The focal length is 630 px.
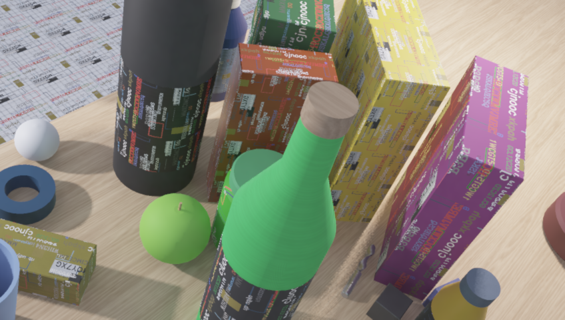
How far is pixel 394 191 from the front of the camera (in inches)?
29.14

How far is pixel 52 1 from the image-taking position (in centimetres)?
220.7

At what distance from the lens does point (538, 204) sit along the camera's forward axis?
786mm

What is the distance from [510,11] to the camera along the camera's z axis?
1.088 metres

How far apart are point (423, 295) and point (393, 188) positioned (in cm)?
14.7

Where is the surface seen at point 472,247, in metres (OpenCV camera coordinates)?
(0.216, 0.099, 0.713)

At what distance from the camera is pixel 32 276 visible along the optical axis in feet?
1.733

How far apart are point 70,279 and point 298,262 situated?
0.730ft

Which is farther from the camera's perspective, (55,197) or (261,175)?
(55,197)

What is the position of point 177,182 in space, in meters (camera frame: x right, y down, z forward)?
(-0.108, 0.023, 0.647)

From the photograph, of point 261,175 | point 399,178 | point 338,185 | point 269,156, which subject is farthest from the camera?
point 399,178

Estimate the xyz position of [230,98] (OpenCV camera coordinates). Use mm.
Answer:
(-48, -56, 574)

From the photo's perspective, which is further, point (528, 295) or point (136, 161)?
point (528, 295)

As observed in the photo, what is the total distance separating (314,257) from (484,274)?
0.587ft

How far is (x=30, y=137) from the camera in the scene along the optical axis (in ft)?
2.013

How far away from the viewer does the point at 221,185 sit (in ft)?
2.110

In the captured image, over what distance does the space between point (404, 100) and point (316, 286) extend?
0.207 m

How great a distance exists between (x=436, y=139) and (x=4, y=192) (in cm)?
42.1

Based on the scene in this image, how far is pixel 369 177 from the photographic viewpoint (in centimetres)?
63.5

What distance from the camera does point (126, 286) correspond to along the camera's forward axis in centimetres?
57.8

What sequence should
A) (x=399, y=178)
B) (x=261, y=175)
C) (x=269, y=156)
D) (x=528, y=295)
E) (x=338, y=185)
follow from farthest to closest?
(x=399, y=178), (x=528, y=295), (x=338, y=185), (x=269, y=156), (x=261, y=175)

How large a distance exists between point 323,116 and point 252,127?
0.793 feet

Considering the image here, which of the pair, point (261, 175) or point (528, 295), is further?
point (528, 295)
